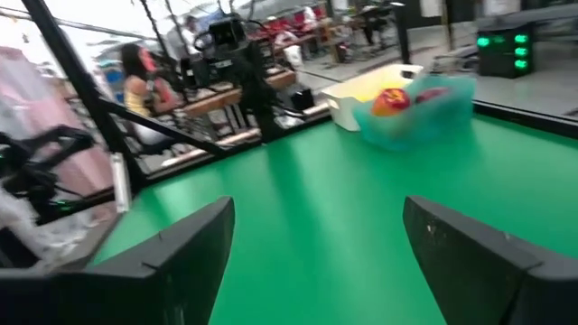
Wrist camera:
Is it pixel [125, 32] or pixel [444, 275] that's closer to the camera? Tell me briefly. Going with pixel [444, 275].
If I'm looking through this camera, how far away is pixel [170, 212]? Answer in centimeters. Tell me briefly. Close to 54.7 centimeters.
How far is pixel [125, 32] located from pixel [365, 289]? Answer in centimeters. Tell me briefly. Best guess: 439.7 centimeters.
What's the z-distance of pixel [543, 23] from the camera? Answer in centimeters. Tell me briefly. Roughly 256.7 centimeters.
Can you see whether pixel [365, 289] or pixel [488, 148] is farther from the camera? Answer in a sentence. It's pixel [488, 148].
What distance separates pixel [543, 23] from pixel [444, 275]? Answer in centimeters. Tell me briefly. Somewhere around 357.9 centimeters.
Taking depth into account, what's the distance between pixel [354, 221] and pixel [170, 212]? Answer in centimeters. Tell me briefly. Estimated: 35.8 centimeters.
